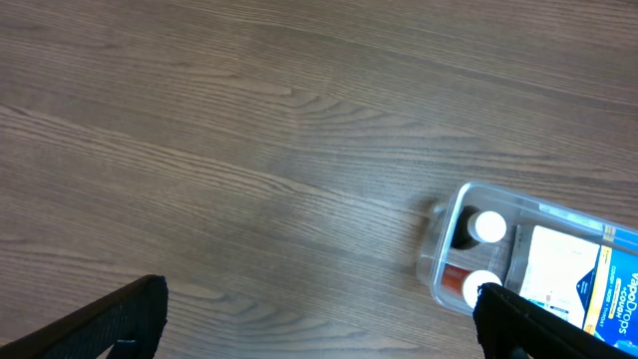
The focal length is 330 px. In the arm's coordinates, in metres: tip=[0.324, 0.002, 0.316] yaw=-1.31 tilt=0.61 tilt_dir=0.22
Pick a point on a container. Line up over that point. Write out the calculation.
Container: pixel (523, 209)
Going straight down, the gripper lands at: (312, 244)
Gap right in the image: about 0.245 m
Gap up in the image: about 0.044 m
Image right, in the arm's axes = (cos(yaw), sin(yaw)) = (cos(-1.31), sin(-1.31)) = (0.258, -0.966)
Image up, in the arm's axes = (-sin(yaw), cos(yaw)) = (0.966, 0.258)
Move = gap right * image right + gap up * image up = 0.245 * (0.258, -0.966) + 0.044 * (0.966, 0.258) = (0.106, -0.225) m
Goal = tip + move = (0.324, 0.002) + (0.106, -0.225) = (0.430, -0.223) m
Length of the move = sqrt(0.106^2 + (-0.225)^2) = 0.249 m
Lined up before moving (within 0.02 m)? 0.249 >= 0.02, so no
